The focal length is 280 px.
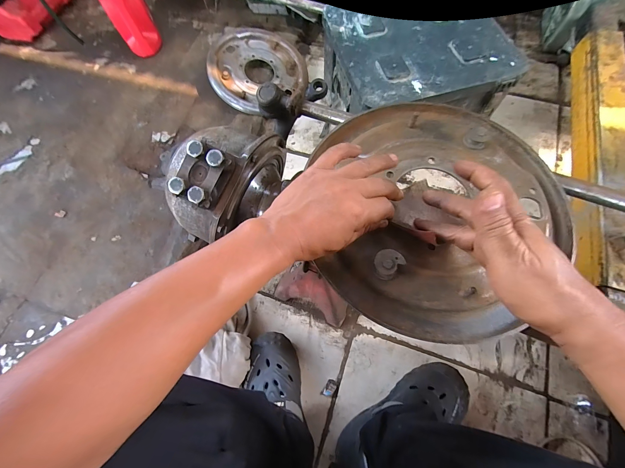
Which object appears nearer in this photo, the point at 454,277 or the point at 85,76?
the point at 454,277

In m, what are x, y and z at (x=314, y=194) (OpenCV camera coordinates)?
(0.002, -0.035, 0.247)

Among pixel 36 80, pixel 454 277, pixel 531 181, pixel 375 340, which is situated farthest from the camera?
pixel 36 80

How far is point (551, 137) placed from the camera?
30.20 inches

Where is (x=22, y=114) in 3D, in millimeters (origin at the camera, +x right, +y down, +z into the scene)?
(-832, -344, 795)

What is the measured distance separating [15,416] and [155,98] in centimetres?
92.0

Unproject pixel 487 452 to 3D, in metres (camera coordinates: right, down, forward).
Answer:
(0.186, 0.232, 0.293)

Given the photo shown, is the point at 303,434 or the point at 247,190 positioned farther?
the point at 303,434

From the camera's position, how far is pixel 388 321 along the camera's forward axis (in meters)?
0.281

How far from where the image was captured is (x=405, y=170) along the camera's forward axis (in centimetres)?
33.8

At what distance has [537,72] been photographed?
2.761 feet

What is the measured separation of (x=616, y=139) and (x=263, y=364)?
33.57 inches

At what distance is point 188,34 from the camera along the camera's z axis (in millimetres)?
912

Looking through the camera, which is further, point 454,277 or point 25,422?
point 454,277

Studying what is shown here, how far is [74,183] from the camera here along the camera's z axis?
2.473 feet

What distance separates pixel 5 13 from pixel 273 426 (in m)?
1.285

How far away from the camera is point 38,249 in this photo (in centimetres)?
67.5

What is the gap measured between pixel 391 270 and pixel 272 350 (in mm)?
380

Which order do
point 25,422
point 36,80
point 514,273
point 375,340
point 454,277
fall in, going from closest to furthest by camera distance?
point 25,422, point 514,273, point 454,277, point 375,340, point 36,80

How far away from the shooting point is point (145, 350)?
17.6 cm

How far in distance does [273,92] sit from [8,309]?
77.6 centimetres

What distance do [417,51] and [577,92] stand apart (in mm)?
404

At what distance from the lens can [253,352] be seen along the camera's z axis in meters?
0.560
